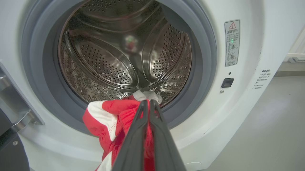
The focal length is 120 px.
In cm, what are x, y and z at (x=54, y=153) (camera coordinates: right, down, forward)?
(-22.7, 16.6, 25.5)

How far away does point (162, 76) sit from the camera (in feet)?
1.940

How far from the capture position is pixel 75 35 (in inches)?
17.25

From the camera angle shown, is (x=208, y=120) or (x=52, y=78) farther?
(x=208, y=120)

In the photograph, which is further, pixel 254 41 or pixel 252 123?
pixel 252 123

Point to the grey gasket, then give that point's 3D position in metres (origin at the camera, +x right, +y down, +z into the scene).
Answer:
[202,71], at (0.095, -0.020, 0.217)

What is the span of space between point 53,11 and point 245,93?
1.155 ft

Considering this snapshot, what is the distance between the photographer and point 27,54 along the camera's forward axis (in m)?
0.150

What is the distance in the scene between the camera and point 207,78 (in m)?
0.223

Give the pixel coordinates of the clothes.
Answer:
[110,114]

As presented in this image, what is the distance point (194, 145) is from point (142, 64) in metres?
0.397

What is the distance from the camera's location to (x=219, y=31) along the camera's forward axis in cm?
17.8

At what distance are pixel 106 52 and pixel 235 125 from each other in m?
0.538

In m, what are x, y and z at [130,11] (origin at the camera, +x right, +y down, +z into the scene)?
(-0.080, -0.261, 0.423)

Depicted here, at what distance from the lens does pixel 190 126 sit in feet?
1.009

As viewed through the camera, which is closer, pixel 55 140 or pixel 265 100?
pixel 55 140

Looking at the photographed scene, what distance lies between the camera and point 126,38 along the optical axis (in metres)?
0.498

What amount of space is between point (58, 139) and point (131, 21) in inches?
17.26

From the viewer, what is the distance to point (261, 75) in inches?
8.65
